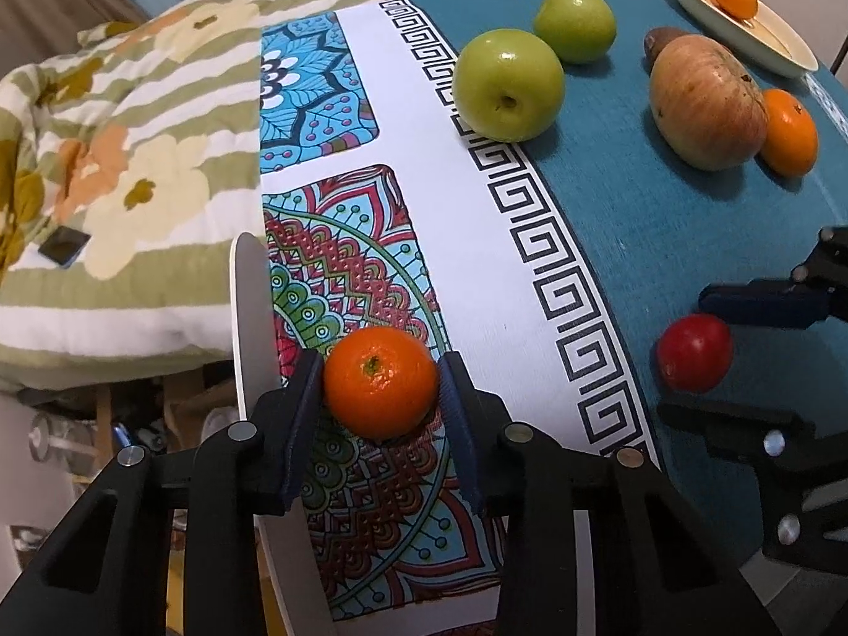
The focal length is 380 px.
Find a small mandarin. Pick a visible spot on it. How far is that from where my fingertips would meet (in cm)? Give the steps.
Where the fingertips would meet: at (380, 363), depth ≈ 13.1 cm
Small mandarin: at (381, 382), depth ≈ 10.4 cm
Ahead = object depth − fingertip depth = 10.4 − 13.1 = -2.7 cm
Right of the fingertips ≈ 0.0 cm
Down from the fingertips ≈ -0.2 cm
Distance = √(ahead² + right² + down²) = √((-2.7)² + 0.0² + (-0.2)²) = 2.7 cm
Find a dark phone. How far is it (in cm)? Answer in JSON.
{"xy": [64, 245], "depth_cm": 47.6}
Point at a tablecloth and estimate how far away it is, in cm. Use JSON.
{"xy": [508, 269], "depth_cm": 14.3}
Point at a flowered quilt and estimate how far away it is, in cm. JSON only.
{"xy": [94, 182], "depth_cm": 54.9}
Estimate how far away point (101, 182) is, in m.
0.543
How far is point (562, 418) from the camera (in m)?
0.114
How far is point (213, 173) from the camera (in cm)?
46.6
